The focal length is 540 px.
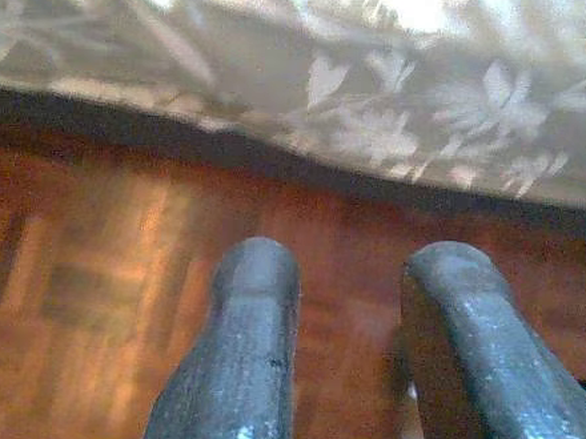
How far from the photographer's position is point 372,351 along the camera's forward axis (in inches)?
27.18

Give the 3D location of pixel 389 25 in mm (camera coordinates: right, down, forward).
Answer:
(52, -106, 293)

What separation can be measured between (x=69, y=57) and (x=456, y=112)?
0.275 metres

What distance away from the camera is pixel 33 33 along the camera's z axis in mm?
372

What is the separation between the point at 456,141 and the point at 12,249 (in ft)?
2.063

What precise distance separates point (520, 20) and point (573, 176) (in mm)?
154

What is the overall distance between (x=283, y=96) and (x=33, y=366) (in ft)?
1.877

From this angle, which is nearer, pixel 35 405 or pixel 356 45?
pixel 356 45

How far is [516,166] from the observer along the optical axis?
1.273 feet

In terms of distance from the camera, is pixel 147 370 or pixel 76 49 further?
pixel 147 370

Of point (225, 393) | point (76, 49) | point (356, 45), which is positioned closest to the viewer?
point (225, 393)

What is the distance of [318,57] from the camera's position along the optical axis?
32.5 cm

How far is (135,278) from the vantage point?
0.719m

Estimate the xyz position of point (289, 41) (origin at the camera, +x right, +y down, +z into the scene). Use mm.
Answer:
(-2, -105, 318)

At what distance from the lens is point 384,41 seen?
0.990 ft

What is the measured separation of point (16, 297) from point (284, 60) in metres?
0.586

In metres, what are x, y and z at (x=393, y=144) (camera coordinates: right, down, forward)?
(0.075, -0.057, 0.401)

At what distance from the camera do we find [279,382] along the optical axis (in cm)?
6.3

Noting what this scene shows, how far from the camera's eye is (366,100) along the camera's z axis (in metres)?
0.353

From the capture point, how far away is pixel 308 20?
0.303m

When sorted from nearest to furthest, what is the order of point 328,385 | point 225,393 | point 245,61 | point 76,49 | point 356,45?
point 225,393 < point 356,45 < point 245,61 < point 76,49 < point 328,385

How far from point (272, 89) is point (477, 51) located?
13.6 centimetres

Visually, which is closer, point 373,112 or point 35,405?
point 373,112
